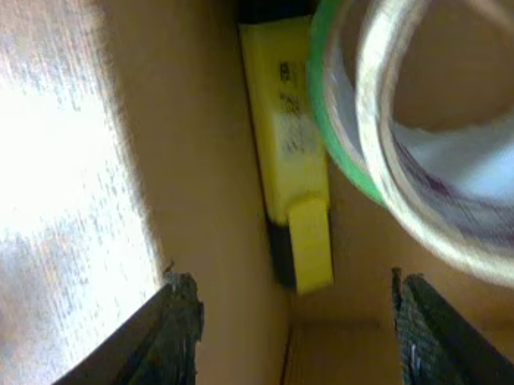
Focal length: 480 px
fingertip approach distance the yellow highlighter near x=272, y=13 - 3.3 in
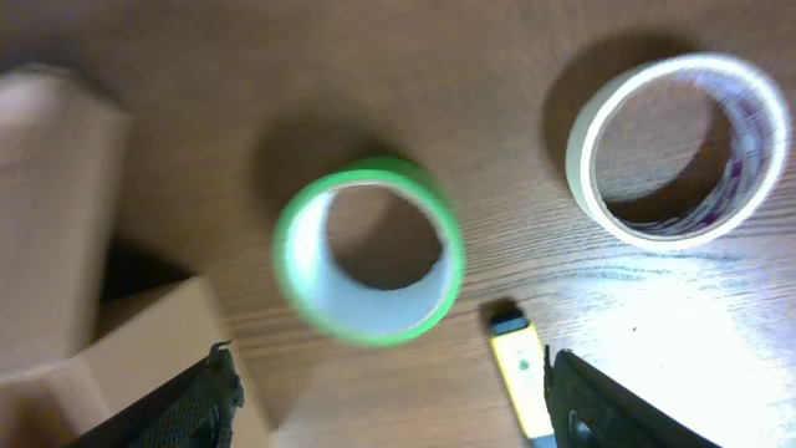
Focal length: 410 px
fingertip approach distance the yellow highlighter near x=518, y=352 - 4.5 in
